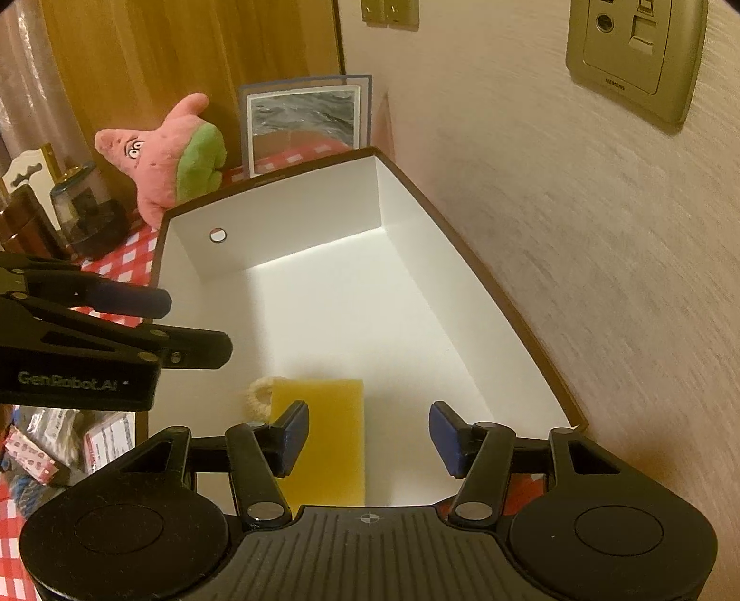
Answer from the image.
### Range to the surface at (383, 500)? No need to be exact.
about 24 cm

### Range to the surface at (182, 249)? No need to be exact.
about 36 cm

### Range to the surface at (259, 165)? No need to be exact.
about 52 cm

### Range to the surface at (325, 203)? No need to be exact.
about 40 cm

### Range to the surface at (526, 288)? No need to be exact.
about 29 cm

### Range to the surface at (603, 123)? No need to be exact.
about 15 cm

